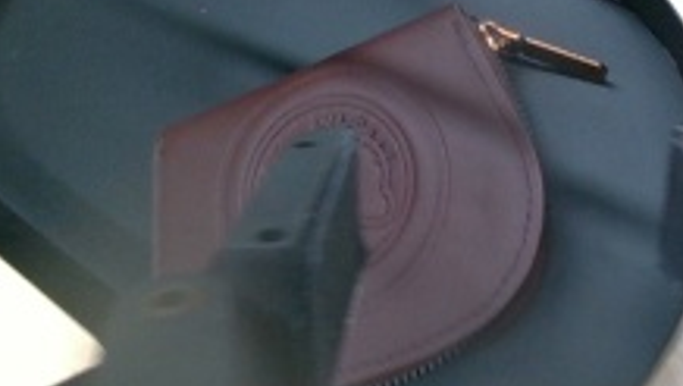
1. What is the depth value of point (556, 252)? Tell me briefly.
Maybe 6.7 inches.
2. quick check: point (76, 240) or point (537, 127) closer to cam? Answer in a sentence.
Pretty sure it's point (537, 127).
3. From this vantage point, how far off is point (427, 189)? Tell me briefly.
Close to 6.4 inches.
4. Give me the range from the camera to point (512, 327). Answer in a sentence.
The depth is 6.7 inches.
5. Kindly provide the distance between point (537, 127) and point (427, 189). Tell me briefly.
About 1.5 inches apart.
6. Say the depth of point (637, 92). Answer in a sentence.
It's roughly 6.6 inches from the lens.
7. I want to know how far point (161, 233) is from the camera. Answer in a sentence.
The depth is 7.5 inches.
